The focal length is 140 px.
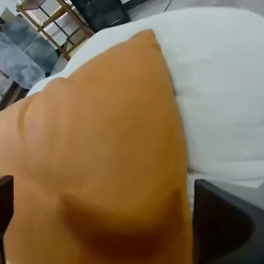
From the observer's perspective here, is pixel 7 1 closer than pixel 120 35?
No

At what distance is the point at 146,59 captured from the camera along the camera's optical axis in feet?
0.53

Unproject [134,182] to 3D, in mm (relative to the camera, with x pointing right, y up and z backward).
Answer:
(3, -43, -120)

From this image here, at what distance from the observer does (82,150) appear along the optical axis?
131 millimetres

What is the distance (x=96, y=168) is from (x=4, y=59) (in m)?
1.85

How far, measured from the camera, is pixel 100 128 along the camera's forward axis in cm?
13.9

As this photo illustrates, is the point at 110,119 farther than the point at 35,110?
No

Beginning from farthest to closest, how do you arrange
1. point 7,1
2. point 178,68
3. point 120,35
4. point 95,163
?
point 7,1 > point 120,35 > point 178,68 > point 95,163

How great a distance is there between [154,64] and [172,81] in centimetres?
2.9

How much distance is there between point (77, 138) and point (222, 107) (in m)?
0.15

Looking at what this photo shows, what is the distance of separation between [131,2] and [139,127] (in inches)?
70.24

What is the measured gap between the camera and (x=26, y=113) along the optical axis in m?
0.17

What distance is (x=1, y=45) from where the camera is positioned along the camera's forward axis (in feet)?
2.88

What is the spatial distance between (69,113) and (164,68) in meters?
0.13

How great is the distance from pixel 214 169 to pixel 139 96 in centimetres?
10.6

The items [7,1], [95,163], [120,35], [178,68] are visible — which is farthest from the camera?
[7,1]

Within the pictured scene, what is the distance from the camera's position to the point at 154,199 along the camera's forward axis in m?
0.12

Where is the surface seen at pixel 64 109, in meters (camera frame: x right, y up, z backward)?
(-0.081, 0.027, -0.156)

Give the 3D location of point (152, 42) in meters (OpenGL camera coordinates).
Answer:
(0.034, 0.122, -0.174)

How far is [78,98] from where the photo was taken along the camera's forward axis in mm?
158

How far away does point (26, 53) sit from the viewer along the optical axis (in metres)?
1.06

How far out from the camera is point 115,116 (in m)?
0.14

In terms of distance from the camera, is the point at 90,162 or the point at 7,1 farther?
the point at 7,1
